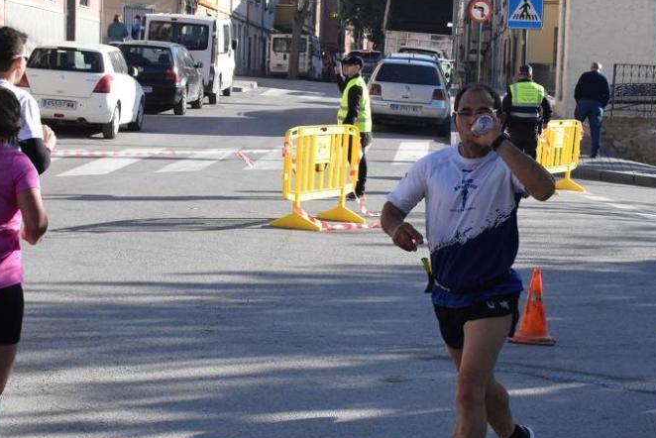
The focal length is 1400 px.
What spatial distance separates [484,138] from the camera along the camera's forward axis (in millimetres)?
5119

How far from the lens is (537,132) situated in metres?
20.1

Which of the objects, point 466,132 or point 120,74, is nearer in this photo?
point 466,132

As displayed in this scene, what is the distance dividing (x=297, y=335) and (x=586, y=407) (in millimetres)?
2277

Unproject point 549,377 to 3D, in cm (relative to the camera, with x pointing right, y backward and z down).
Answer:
(126, -790, 90)

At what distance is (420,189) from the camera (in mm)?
5410

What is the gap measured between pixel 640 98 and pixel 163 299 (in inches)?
792

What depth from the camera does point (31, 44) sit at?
3693 cm

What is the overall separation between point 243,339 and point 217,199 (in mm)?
7779

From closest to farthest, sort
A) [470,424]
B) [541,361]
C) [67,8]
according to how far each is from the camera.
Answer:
[470,424]
[541,361]
[67,8]

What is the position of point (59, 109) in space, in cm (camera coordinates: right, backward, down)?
(-454, -2390, -185)

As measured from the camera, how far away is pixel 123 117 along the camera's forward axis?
25374mm

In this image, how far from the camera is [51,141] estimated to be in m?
6.55

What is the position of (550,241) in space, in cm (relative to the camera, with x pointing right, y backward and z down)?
(224, -1400, 22)

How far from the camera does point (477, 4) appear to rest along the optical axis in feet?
102

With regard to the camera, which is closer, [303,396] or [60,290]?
[303,396]

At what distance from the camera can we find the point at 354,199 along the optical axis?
56.1 ft

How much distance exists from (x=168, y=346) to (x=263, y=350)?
565mm

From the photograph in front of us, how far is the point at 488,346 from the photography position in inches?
203

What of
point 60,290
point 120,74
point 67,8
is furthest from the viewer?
point 67,8

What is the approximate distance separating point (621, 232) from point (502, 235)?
1009cm

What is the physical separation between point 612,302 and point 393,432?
4405 mm

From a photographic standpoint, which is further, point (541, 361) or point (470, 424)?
point (541, 361)
